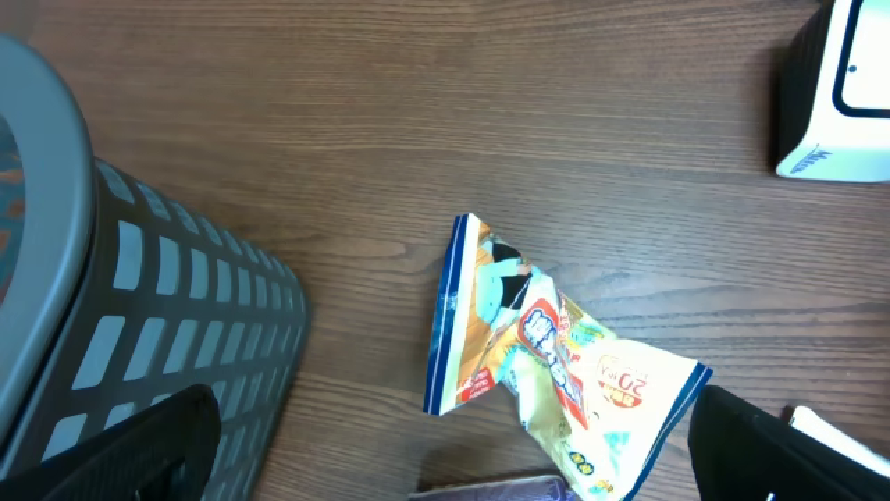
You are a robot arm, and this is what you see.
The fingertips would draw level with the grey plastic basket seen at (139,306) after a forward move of 78 millimeters.
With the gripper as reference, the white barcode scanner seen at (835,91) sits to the right.
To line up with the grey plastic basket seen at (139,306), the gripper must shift left.
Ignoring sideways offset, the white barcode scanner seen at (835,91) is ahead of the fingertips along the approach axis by 246 millimeters.
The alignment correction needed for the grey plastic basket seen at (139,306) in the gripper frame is 121 millimeters left and 25 millimeters down.
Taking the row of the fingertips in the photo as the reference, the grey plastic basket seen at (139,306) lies above it.
